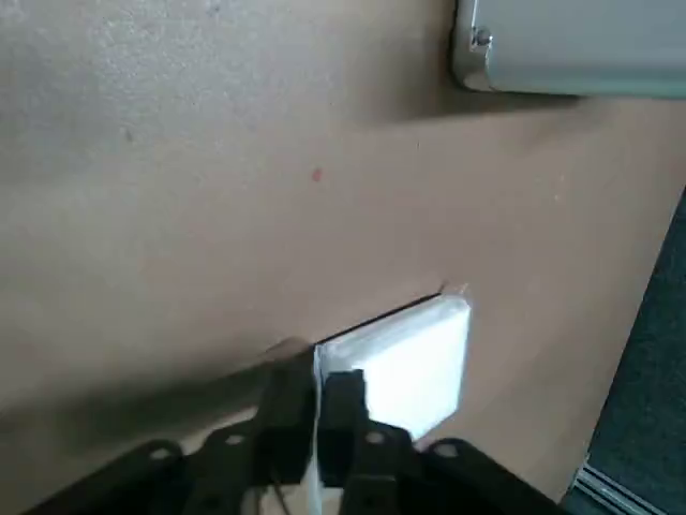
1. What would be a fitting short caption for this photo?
Black gripper at a shiny white packet
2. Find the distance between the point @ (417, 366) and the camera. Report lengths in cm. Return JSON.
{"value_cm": 20.3}
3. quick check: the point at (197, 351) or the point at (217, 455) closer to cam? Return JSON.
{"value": "point at (217, 455)"}
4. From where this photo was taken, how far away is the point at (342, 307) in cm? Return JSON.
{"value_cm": 18.6}
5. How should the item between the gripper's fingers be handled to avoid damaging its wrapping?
Grip it gently, without crushing
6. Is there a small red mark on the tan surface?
Yes
